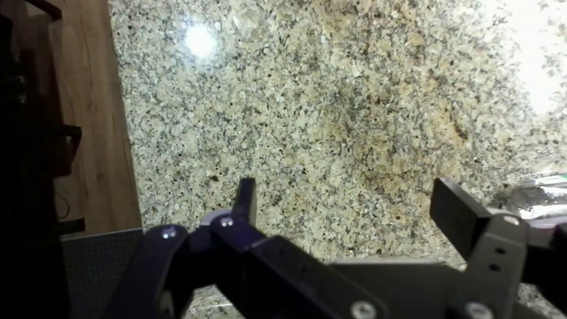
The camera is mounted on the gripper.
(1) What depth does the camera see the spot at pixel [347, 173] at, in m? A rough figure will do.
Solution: ~0.50 metres
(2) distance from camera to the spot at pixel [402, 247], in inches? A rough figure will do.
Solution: ~19 inches
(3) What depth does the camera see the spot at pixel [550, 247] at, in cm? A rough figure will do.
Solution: ~11 centimetres
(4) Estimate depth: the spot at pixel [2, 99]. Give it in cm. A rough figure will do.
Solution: ~135 centimetres
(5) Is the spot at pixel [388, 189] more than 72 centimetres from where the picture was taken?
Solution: no
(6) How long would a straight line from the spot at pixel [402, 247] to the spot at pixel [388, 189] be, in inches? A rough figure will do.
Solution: ~4 inches
